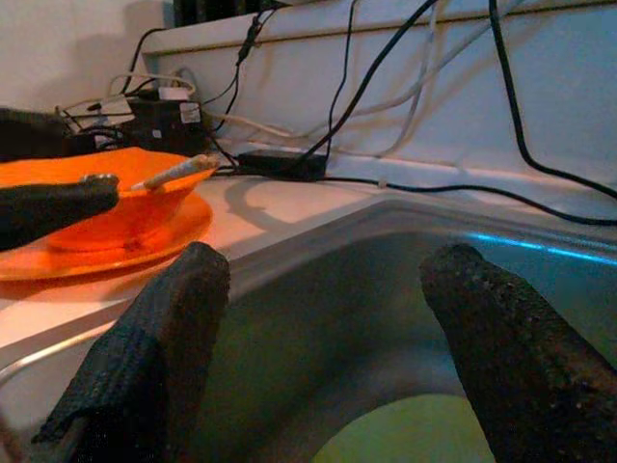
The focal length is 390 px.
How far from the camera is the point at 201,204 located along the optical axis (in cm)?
39.3

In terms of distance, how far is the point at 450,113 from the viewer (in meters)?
0.445

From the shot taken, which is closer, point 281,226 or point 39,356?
point 39,356

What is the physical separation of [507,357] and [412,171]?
0.450 meters

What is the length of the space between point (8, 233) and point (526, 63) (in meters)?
0.430

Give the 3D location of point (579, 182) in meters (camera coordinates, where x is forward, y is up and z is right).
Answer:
(0.367, 0.037, 0.261)

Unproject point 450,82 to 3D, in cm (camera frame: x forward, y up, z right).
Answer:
(43.0, 15.5, 16.0)

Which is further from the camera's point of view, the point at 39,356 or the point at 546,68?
the point at 546,68

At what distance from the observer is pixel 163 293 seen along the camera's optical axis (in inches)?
2.95

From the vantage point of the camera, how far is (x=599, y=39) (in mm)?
339

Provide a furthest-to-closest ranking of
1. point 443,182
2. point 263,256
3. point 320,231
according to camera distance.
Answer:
point 443,182 → point 320,231 → point 263,256

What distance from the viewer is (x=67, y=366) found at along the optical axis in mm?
194

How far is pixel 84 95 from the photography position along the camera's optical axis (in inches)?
30.04

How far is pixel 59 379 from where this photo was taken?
18.4 centimetres

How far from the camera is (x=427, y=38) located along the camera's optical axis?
1.390 feet

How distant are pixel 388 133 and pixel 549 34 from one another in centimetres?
20.0

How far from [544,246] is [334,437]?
0.833 ft

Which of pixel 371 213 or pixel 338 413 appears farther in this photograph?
pixel 371 213

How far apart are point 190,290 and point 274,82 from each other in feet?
1.902

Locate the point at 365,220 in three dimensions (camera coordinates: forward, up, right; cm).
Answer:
(41.2, 0.2, 6.2)

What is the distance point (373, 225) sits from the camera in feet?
1.320

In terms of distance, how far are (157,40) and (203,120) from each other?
209 millimetres

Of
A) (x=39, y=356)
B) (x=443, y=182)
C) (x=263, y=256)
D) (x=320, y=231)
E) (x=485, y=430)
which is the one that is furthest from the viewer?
(x=443, y=182)
